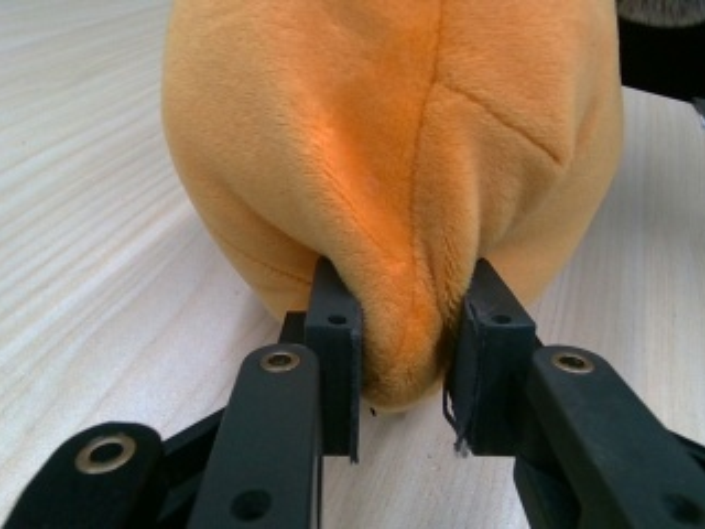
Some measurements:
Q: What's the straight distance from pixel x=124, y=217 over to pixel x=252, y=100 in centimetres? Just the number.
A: 13.6
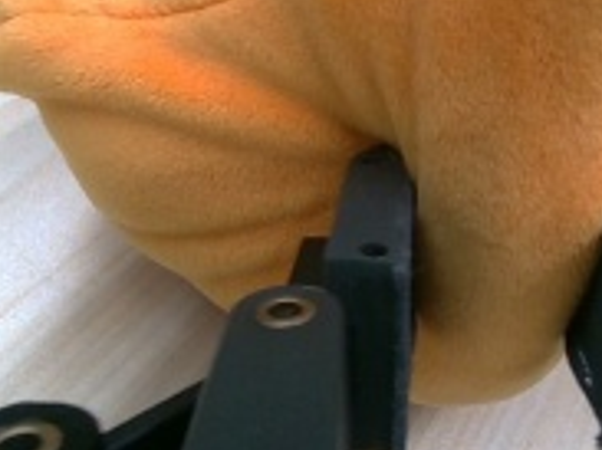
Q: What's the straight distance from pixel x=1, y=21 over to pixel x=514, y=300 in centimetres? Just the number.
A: 7.3
